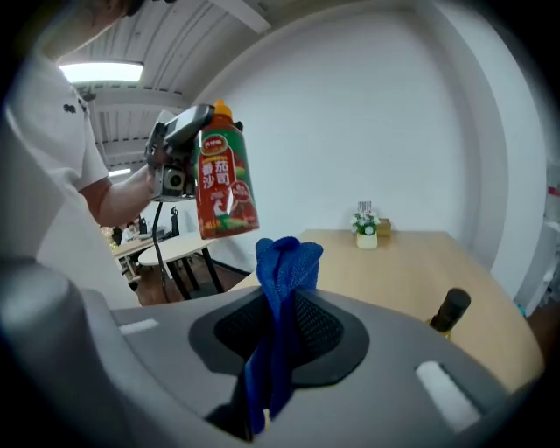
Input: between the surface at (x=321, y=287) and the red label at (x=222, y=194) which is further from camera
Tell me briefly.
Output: That's the surface at (x=321, y=287).
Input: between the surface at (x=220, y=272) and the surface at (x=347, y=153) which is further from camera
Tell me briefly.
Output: That's the surface at (x=220, y=272).
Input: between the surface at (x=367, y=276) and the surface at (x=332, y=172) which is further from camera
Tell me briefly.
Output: That's the surface at (x=332, y=172).
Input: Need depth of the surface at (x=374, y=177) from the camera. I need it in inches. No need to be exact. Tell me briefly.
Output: Roughly 27 inches.
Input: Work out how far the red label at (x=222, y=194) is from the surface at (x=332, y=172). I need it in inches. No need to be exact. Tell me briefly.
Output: I get 35 inches.
